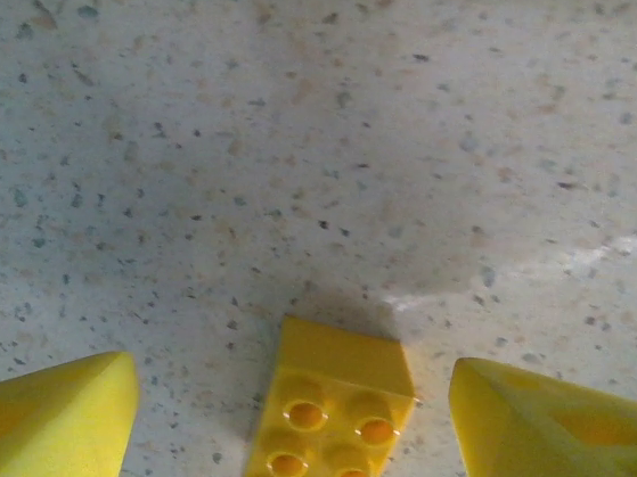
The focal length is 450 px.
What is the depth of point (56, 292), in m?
0.115
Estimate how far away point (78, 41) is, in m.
0.091
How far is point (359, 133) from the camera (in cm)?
9.5
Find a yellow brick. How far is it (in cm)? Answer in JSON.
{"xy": [337, 389], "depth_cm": 9.7}
